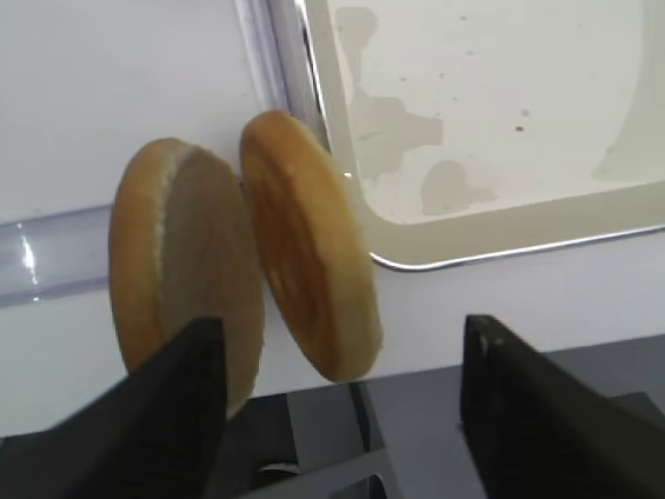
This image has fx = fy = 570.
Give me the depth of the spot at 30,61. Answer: approx. 21.2 cm
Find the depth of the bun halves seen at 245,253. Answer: approx. 21.4 cm
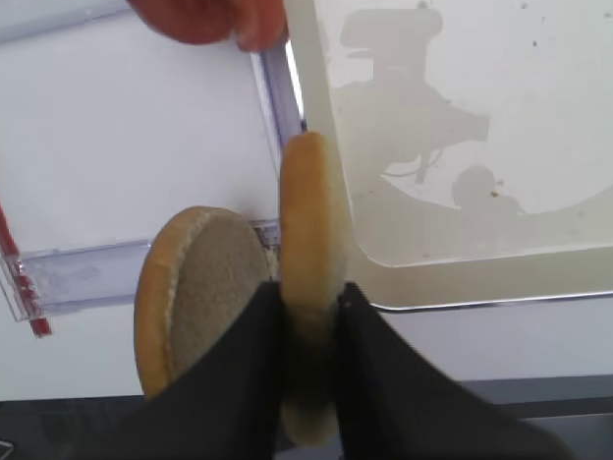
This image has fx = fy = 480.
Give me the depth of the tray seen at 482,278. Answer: approx. 22.1 cm
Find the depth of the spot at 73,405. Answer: approx. 33.8 cm
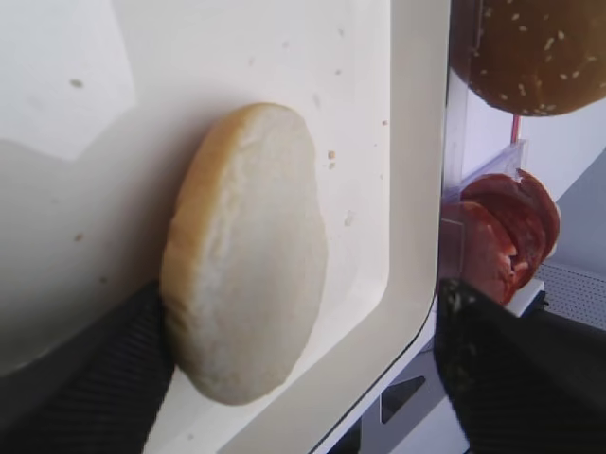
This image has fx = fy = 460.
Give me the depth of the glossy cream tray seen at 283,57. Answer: approx. 16.3 cm
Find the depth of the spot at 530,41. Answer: approx. 19.6 cm
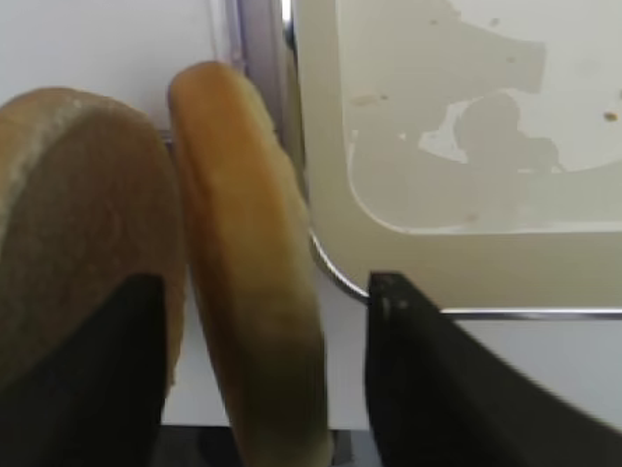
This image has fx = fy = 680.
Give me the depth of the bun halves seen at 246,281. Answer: approx. 10.8 cm
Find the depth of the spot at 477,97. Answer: approx. 17.3 cm
